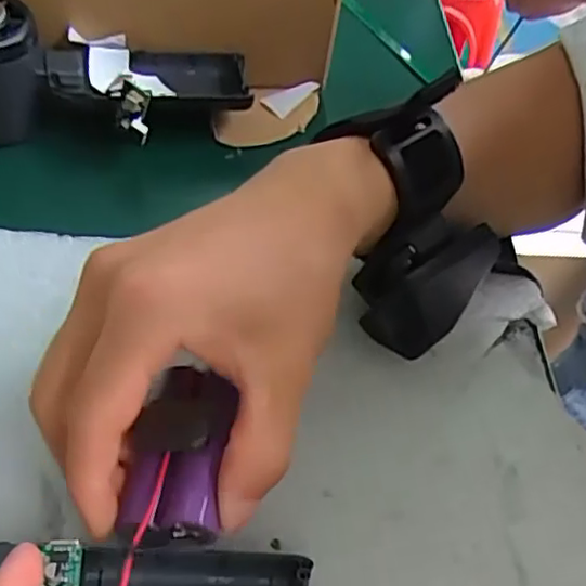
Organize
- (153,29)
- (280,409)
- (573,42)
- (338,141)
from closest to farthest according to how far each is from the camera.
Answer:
(280,409) < (338,141) < (573,42) < (153,29)

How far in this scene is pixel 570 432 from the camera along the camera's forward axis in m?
0.272

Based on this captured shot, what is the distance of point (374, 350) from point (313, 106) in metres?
0.186

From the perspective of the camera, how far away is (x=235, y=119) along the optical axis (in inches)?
15.50

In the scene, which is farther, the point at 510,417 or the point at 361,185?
the point at 510,417

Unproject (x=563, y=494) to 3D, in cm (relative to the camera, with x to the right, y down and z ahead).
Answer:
(10.0, 7.6, 24.9)

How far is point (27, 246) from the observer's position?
30.0 centimetres

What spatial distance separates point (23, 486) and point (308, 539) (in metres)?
0.102

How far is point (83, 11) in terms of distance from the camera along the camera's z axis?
1.294 feet

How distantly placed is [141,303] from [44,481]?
3.41 inches

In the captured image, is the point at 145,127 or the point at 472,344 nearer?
the point at 472,344

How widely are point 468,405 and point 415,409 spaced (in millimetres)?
23

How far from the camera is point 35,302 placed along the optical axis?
0.279 m

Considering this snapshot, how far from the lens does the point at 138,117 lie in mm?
354

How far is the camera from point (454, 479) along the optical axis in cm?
25.2

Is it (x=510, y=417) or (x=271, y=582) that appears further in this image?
(x=510, y=417)

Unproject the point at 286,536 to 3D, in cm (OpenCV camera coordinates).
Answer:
(-0.2, 8.5, 22.6)

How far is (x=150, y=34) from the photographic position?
409 millimetres

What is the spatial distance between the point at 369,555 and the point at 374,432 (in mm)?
50

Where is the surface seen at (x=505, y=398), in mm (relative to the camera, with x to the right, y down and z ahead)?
(88, 45, 283)

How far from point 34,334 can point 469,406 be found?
0.180 m

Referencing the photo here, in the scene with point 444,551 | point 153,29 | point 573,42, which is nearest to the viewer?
point 444,551

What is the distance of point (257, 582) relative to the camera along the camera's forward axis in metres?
0.207
